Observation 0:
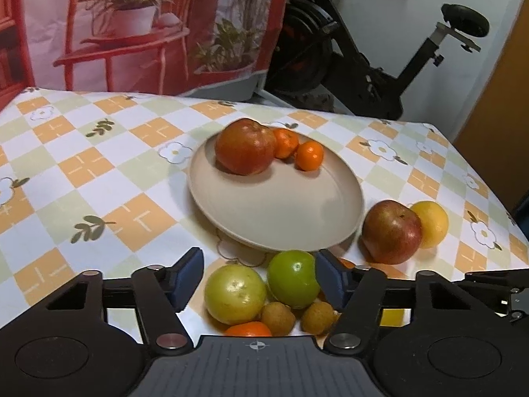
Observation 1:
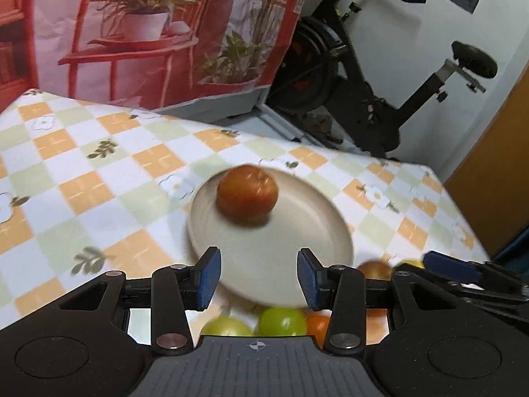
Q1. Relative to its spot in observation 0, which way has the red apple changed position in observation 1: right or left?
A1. left

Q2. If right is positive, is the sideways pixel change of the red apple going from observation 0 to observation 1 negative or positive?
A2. negative

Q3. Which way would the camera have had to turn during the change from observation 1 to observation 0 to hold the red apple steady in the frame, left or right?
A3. right

